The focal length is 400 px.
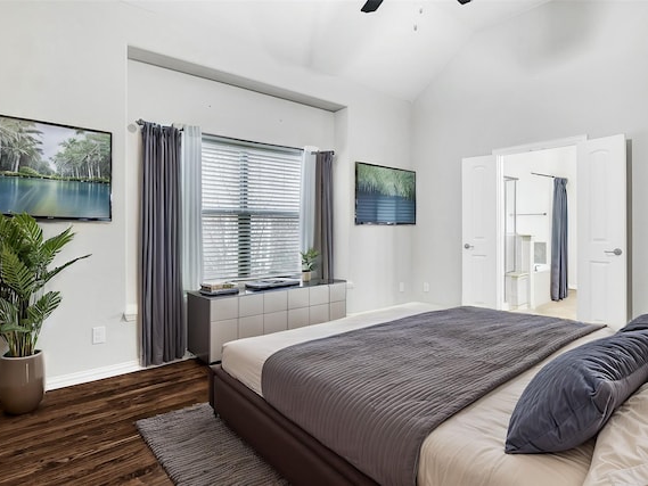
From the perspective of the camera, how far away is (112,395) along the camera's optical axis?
2813mm

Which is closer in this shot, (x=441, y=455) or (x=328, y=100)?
(x=441, y=455)

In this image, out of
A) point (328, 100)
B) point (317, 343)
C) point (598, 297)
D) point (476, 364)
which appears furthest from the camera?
point (328, 100)

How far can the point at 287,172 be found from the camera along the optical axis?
4.53 metres

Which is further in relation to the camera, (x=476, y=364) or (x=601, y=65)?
(x=601, y=65)

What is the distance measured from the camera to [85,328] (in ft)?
10.1

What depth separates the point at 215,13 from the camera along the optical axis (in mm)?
3519

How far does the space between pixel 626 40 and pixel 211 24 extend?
3.83 meters

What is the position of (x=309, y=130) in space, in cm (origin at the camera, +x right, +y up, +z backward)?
(-18, 135, -474)

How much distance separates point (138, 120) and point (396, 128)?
3236mm

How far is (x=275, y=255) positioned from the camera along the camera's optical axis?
4449mm

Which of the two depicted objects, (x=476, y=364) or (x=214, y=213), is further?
(x=214, y=213)

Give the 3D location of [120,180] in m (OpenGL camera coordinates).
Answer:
(-1.65, 0.51, -3.23)

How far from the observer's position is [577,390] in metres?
1.03

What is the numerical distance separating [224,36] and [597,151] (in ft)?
12.1

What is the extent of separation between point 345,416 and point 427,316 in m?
1.38

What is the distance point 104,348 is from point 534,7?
211 inches

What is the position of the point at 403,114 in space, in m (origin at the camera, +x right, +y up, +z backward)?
(1.10, 1.77, -5.42)

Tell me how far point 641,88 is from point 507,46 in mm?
1490

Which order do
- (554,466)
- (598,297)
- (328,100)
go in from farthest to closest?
(328,100) > (598,297) > (554,466)

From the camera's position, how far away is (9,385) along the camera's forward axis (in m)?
2.48

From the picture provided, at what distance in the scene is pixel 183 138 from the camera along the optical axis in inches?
144

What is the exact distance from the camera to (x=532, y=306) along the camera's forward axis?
574cm
